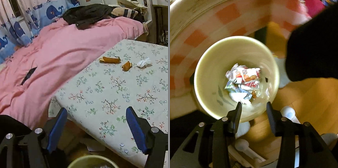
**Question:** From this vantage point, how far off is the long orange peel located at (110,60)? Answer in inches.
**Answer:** 17.0

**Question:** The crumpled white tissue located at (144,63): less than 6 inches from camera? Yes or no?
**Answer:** No

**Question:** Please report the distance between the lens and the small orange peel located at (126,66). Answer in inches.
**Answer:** 14.5

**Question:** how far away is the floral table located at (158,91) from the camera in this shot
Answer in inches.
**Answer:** 10.3

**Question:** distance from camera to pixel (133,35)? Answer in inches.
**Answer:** 24.4

